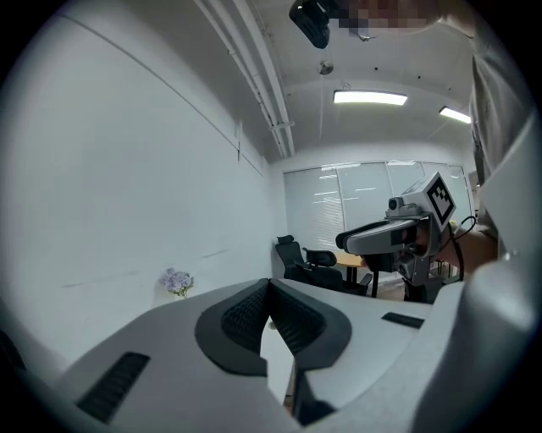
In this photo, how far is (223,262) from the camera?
0.93 m

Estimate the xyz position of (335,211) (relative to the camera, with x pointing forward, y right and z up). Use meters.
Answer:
(2.117, 1.157, 0.095)

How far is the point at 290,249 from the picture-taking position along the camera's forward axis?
2.10 m

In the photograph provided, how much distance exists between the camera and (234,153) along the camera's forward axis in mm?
1232

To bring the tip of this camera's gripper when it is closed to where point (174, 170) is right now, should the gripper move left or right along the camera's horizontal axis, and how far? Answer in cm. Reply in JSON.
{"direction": "left", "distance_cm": 53.8}

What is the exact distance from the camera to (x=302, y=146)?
2.35 metres

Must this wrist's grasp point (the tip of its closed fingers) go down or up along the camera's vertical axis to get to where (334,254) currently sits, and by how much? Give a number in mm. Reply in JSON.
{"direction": "down", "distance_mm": 248}

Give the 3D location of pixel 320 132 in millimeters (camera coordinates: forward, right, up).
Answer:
(2003, 916, 1539)

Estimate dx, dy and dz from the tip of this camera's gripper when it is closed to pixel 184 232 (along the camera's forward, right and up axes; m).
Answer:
(0.522, -0.487, -0.040)

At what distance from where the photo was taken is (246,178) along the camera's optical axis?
57.08 inches

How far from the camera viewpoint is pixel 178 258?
571mm

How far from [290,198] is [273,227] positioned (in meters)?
0.63

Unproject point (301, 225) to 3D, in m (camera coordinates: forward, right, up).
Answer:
(2.270, 0.572, -0.164)

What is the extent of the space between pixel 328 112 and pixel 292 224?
2492 mm

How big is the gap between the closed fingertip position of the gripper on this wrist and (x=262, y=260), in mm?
1707

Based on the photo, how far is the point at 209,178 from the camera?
871 mm

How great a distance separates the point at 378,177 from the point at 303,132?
1.74 meters

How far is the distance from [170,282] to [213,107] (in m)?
1.36

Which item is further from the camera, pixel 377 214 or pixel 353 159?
pixel 353 159

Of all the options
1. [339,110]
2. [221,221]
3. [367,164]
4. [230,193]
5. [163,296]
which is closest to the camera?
[163,296]

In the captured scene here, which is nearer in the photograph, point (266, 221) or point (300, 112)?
point (266, 221)

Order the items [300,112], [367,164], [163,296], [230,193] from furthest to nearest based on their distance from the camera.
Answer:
1. [300,112]
2. [367,164]
3. [230,193]
4. [163,296]

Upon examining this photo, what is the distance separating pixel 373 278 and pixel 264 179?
2.20 m

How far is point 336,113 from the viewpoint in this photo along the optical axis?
6.088ft

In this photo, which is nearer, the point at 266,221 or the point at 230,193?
the point at 230,193

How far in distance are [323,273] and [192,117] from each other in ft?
5.01

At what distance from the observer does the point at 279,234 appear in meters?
2.36
